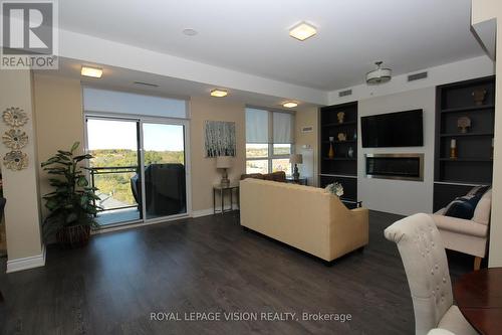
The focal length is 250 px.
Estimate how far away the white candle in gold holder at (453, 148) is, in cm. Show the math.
Opposite edges: (453, 138), (453, 158)
True size ≈ 37.2 cm
Apparent size = 158 - 138 = 20 px
Depth = focal length × true size / apparent size = 250 × 37.2 / 20 = 465.0 cm
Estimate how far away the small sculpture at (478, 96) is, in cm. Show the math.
Opposite edges: (479, 89), (479, 105)
True size ≈ 26.7 cm
Apparent size = 105 - 89 = 16 px
Depth = focal length × true size / apparent size = 250 × 26.7 / 16 = 417.2 cm
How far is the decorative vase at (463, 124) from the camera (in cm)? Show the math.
Opposite edges: (464, 115), (464, 133)
True size ≈ 30.7 cm
Apparent size = 133 - 115 = 18 px
Depth = focal length × true size / apparent size = 250 × 30.7 / 18 = 426.4 cm
